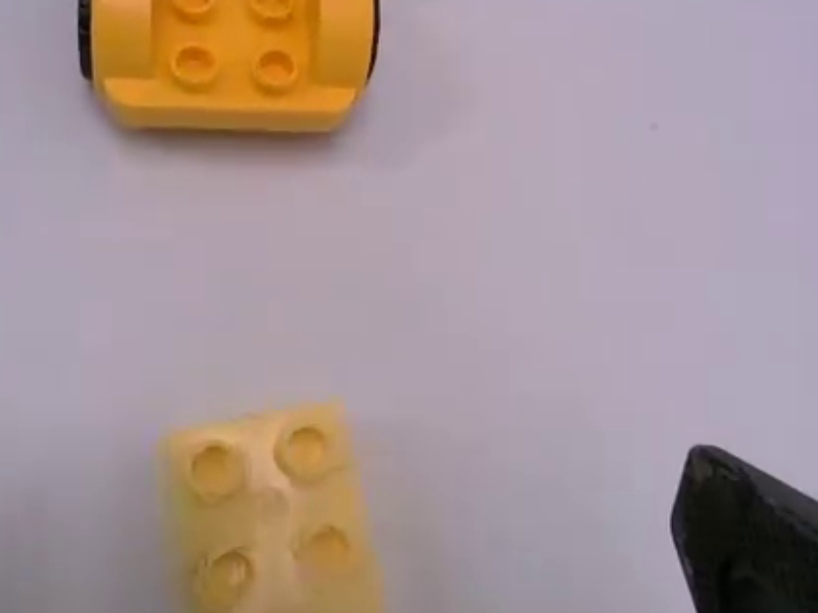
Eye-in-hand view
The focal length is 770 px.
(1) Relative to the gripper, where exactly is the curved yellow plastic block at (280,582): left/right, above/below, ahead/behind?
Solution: Left by 0.004 m / down by 0.036 m / forward by 0.016 m
